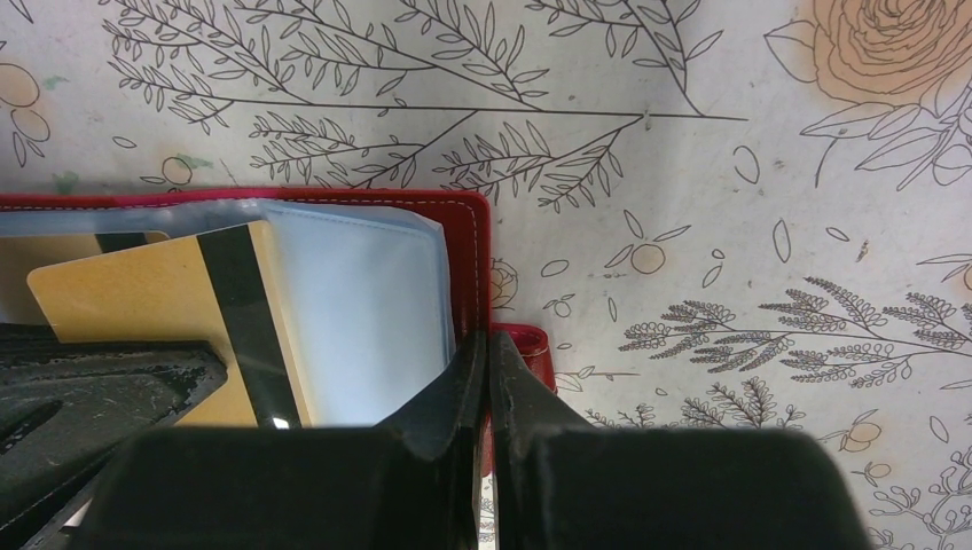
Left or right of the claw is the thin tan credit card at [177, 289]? left
